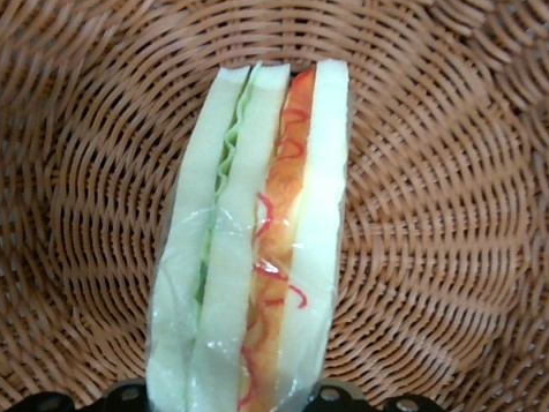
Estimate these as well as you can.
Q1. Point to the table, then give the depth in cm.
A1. Not in view.

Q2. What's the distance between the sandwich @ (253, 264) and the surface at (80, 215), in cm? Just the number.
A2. 11.9

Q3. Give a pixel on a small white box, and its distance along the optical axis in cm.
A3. Not in the image.

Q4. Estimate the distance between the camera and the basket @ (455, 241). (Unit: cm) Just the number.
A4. 19.1

